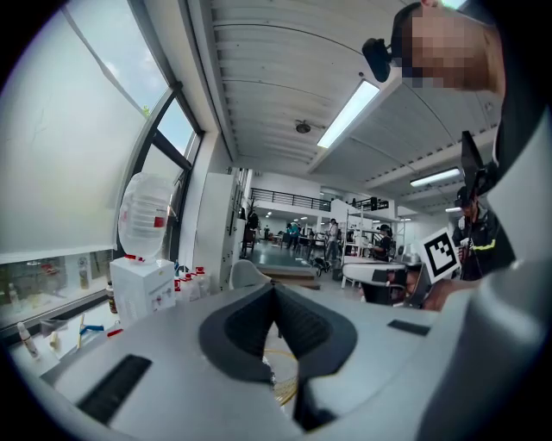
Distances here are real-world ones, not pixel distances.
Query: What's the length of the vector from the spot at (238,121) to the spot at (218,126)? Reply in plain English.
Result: Around 0.37 m, point to point.
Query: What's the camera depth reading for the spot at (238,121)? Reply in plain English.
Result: Roughly 1.84 m.
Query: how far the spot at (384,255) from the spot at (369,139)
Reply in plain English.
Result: I get 2.26 m.
